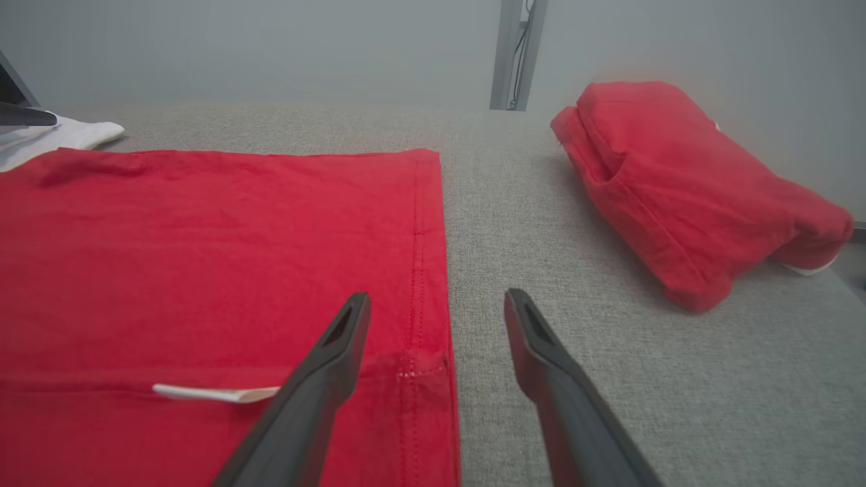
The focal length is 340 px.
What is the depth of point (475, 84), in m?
0.61
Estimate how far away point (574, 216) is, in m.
0.21
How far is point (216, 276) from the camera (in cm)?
17.1
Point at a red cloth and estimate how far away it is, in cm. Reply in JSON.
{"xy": [708, 215], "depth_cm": 14.6}
